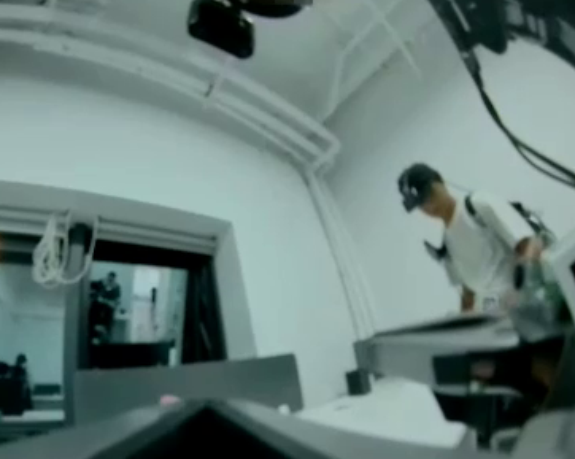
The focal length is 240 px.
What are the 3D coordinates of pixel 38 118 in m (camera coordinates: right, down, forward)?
(-1.203, -0.692, 0.798)

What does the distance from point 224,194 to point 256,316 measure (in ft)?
2.514

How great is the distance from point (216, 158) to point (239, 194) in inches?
13.08

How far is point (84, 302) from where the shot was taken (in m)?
0.759

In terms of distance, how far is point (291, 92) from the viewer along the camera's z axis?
257.8cm

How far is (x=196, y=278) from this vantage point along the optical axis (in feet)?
4.554

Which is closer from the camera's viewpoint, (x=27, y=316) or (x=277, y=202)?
(x=27, y=316)

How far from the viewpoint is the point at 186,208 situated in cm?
115.7

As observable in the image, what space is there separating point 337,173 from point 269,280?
1.752m

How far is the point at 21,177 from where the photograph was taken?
60.1 cm

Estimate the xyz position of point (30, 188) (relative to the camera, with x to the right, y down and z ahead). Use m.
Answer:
(-1.008, -0.244, 0.629)

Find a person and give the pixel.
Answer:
[474,243]

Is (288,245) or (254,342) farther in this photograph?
(288,245)

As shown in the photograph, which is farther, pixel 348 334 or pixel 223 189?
pixel 348 334

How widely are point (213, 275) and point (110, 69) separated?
1.789 m

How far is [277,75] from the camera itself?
236.4 centimetres

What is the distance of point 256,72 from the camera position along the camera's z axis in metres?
2.250

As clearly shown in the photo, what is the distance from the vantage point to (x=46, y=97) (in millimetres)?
898
